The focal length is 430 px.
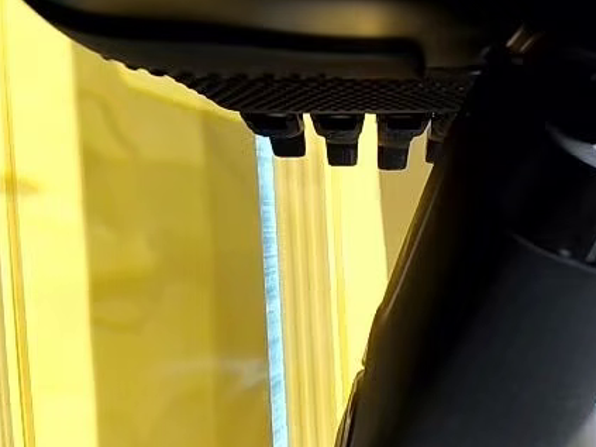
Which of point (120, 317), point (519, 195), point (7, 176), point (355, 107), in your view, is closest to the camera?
point (519, 195)

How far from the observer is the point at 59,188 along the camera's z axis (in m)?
0.55

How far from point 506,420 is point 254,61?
7.0 cm

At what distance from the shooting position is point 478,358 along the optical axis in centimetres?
6.2

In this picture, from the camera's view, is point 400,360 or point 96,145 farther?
point 96,145

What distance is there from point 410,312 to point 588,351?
2.6 cm

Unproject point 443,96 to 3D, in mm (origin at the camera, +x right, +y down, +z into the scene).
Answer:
(27, -24, 77)

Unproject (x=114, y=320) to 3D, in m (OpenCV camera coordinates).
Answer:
(-0.236, 0.127, 0.623)

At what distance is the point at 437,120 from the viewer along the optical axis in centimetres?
11.9

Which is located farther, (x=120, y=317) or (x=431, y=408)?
(x=120, y=317)

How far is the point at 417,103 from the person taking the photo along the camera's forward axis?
83 mm

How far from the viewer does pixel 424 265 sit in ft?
0.21

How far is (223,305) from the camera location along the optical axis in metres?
0.79

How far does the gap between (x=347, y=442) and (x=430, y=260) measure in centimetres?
4.8

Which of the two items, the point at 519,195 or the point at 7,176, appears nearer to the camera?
the point at 519,195

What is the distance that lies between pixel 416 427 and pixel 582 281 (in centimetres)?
3.7

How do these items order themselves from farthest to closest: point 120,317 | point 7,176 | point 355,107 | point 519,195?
point 120,317 → point 7,176 → point 355,107 → point 519,195

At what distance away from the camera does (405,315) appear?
6.9cm

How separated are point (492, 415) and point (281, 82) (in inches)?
2.67

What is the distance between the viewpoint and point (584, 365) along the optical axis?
0.191ft

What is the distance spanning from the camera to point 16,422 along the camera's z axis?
52.9 centimetres

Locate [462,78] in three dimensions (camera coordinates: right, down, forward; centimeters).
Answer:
(2.6, -2.3, 6.3)
